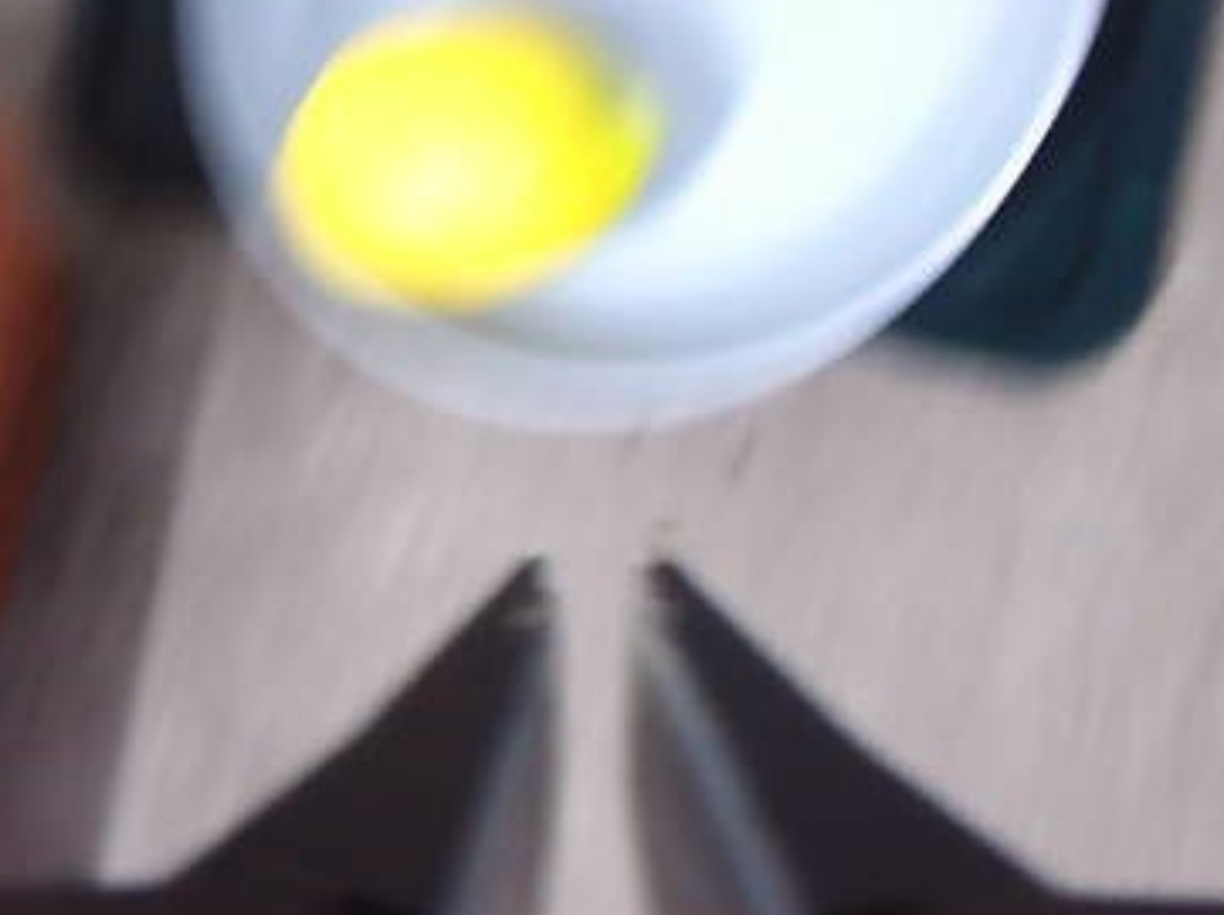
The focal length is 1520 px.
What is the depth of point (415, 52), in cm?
29.4
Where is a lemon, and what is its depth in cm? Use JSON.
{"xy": [459, 157], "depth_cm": 28.9}
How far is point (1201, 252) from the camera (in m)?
0.296
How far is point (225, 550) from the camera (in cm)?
37.4
